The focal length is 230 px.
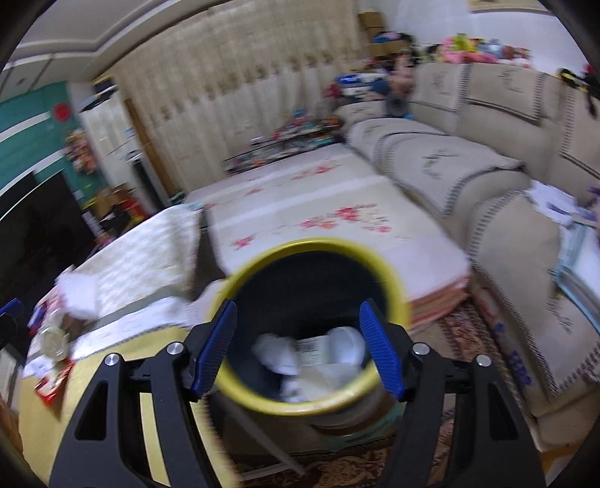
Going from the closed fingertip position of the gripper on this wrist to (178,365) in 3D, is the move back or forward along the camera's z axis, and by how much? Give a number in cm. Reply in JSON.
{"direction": "back", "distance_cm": 6.4}

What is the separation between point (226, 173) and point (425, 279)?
8.285 ft

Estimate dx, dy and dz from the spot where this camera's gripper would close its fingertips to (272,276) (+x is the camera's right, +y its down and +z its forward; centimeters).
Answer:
(-3.8, 0.8, 20.4)

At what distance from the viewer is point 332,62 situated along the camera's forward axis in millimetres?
2042

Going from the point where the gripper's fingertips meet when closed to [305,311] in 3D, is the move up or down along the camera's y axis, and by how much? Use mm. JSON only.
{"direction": "down", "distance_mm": 73}

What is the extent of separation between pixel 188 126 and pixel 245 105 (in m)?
0.726

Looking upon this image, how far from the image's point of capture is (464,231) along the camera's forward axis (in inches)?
27.78

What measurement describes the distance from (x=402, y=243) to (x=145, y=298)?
925 millimetres

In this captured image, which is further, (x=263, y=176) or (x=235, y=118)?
(x=235, y=118)

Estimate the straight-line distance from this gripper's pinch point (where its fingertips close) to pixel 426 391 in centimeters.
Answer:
8.7

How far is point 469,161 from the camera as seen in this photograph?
2.365 feet

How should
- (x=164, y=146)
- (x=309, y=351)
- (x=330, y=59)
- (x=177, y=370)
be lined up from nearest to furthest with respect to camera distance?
(x=177, y=370), (x=309, y=351), (x=330, y=59), (x=164, y=146)

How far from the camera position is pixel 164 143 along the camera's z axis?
2.307m

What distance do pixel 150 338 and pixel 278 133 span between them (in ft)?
8.534

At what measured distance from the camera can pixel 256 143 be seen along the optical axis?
2484 millimetres

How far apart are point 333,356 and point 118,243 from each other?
49.5 cm

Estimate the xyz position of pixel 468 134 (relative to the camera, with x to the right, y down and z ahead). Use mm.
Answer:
(1052, -683, 1004)

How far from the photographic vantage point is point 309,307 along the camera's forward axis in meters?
0.369

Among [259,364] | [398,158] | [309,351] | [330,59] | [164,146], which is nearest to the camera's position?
[259,364]

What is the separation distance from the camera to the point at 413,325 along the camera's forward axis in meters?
0.769

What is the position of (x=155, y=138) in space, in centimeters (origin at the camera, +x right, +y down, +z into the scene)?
(-176.5, -132.9, 224.4)

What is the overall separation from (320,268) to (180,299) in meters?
0.196

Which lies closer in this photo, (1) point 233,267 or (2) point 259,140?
(1) point 233,267

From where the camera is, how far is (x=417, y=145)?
1.000 metres

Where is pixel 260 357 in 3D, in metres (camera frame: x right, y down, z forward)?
(-0.060, 0.182, 0.341)

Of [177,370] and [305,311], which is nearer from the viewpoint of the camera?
[177,370]

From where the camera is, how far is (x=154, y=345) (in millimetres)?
191
